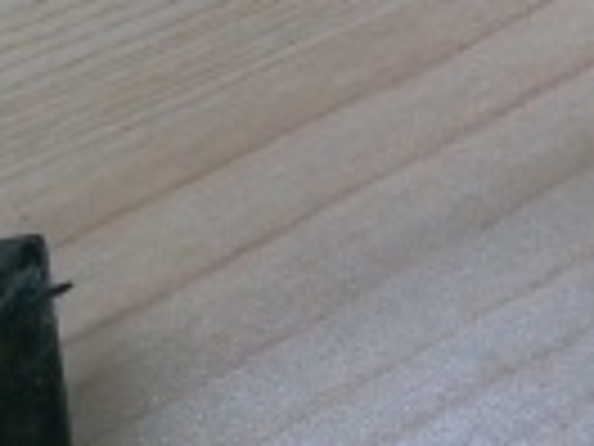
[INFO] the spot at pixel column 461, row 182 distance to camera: 10.9 cm
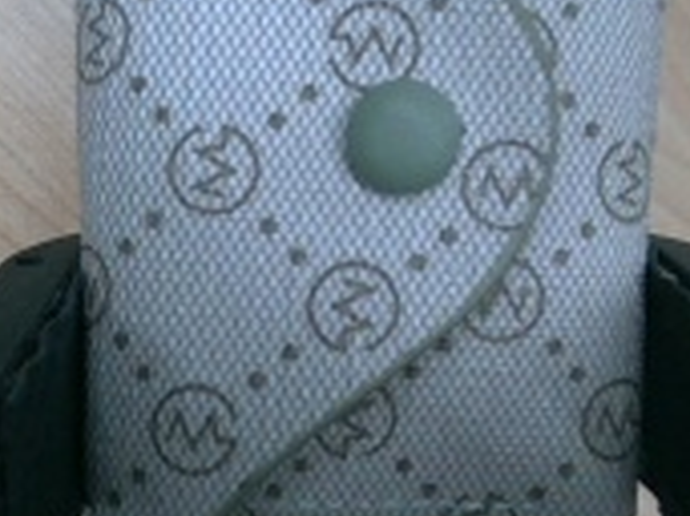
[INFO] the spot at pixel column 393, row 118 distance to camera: 7.7 cm
